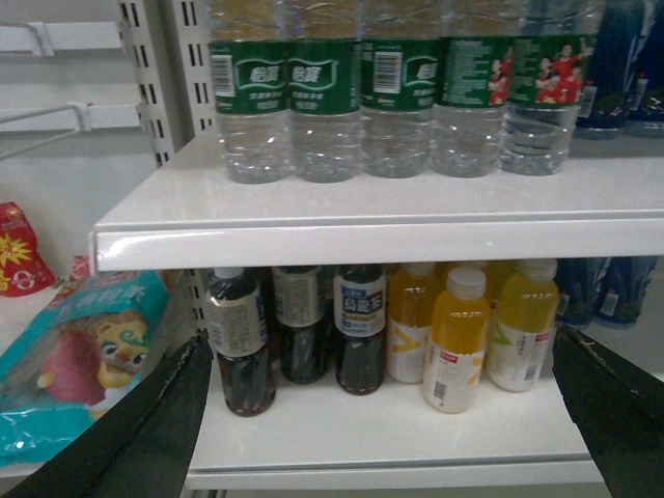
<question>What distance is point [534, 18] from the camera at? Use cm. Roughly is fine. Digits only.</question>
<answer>34</answer>
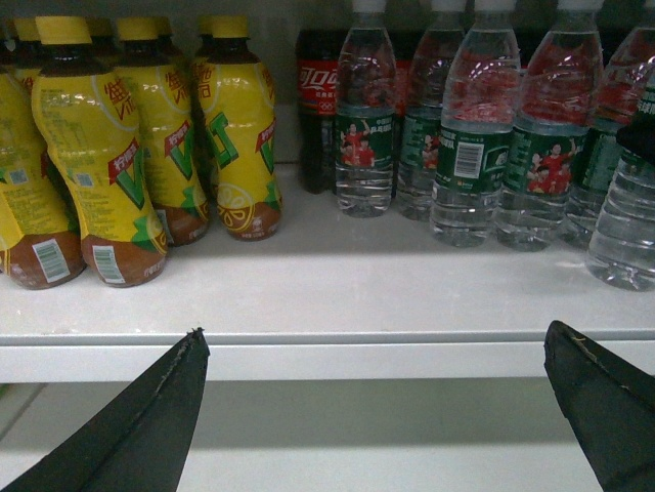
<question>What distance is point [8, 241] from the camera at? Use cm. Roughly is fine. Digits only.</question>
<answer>32</answer>
